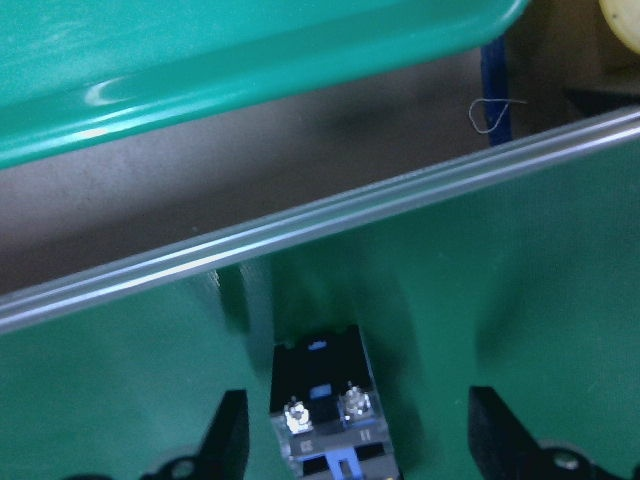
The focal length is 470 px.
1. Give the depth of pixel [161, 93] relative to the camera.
Roughly 16.6 cm.
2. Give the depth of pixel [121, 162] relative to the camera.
Roughly 19.5 cm.
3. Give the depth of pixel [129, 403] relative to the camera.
Roughly 15.8 cm.
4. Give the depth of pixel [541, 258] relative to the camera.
Roughly 14.6 cm.
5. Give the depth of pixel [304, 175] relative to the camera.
Roughly 20.2 cm.
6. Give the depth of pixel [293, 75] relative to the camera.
Roughly 16.2 cm.
